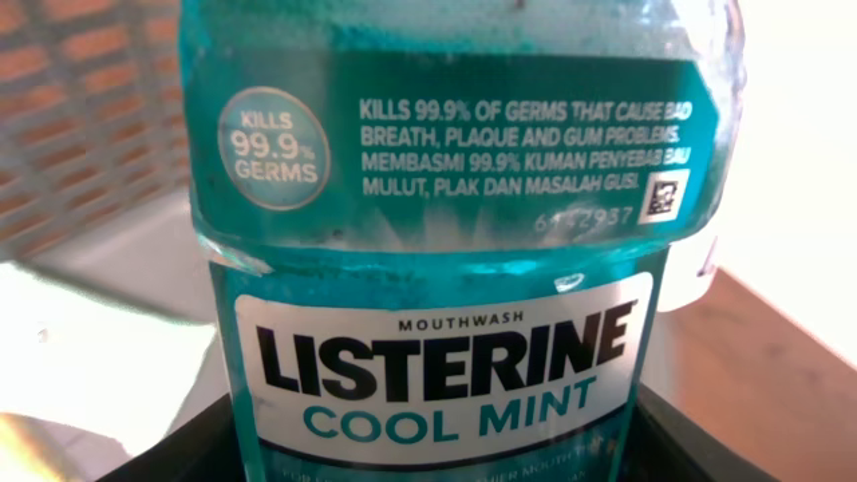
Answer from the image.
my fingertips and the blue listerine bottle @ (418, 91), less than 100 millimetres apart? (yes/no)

Yes

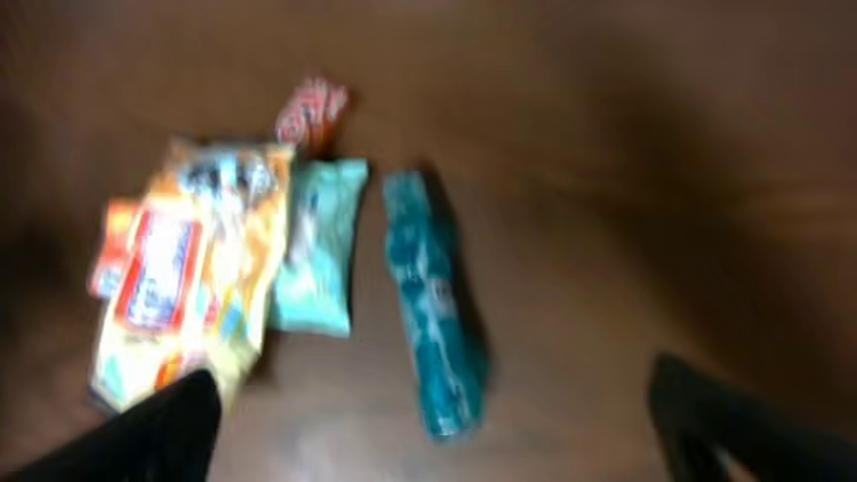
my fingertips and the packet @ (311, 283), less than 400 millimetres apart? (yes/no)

Yes

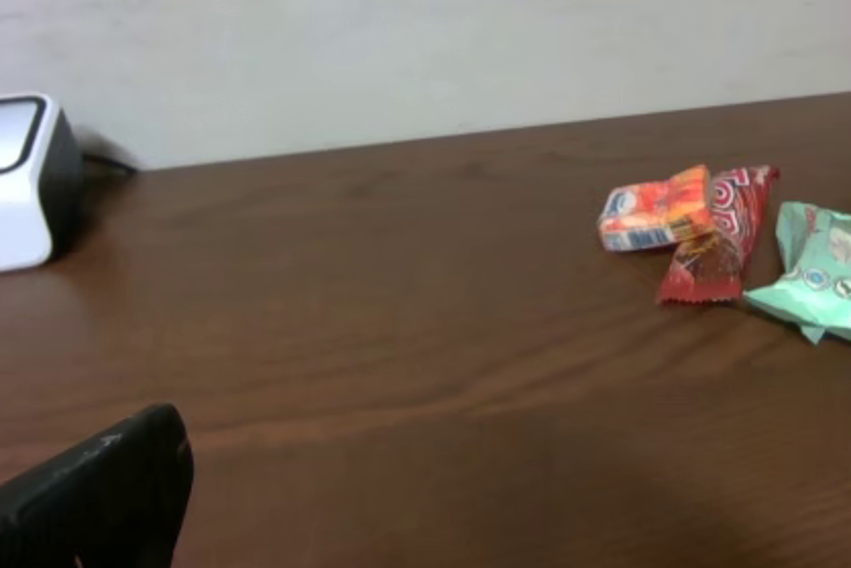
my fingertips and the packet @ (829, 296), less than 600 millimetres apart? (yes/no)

Yes

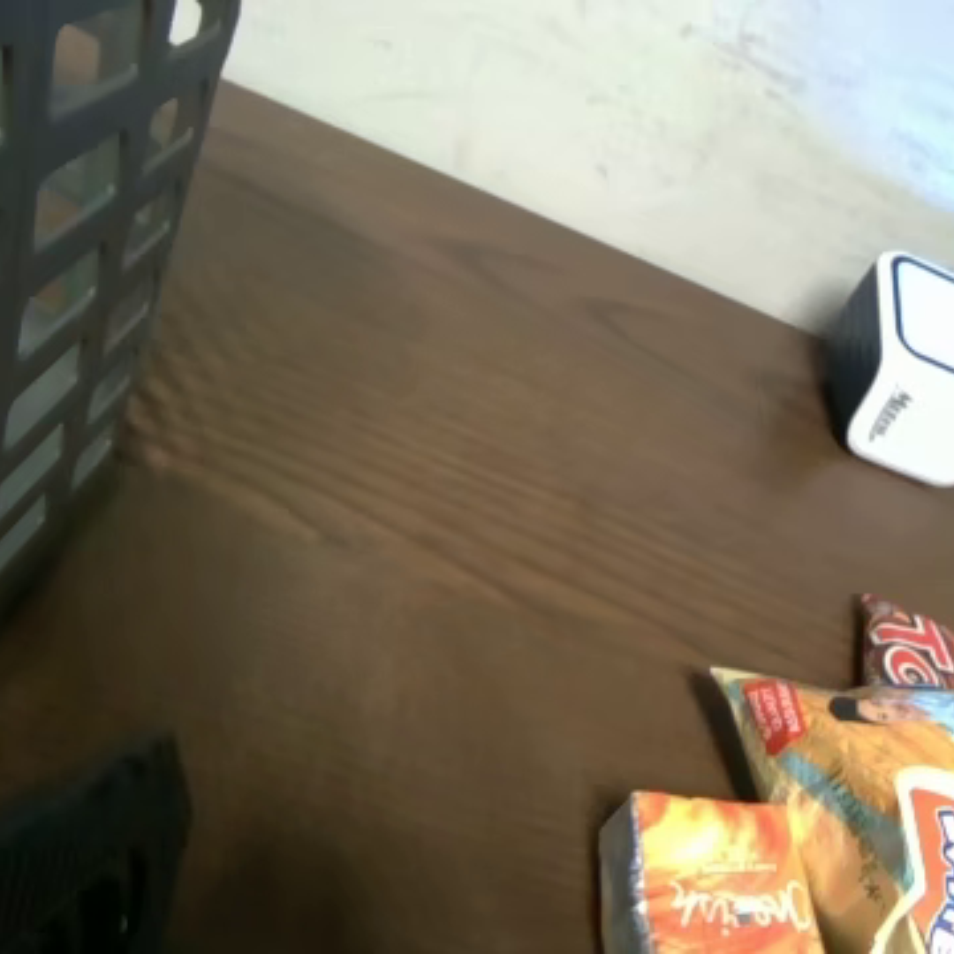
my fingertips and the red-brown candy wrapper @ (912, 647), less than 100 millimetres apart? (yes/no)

No

